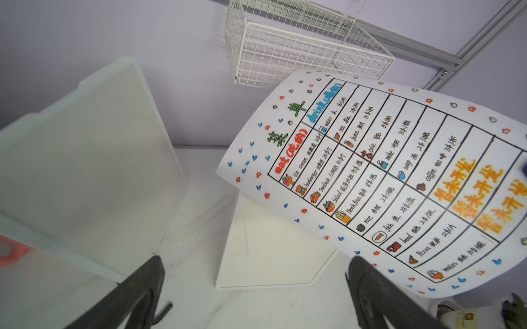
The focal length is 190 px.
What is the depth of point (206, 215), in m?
0.465
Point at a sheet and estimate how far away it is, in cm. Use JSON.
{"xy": [388, 166], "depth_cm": 18.0}
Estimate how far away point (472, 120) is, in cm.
17.1
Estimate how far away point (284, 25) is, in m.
0.372
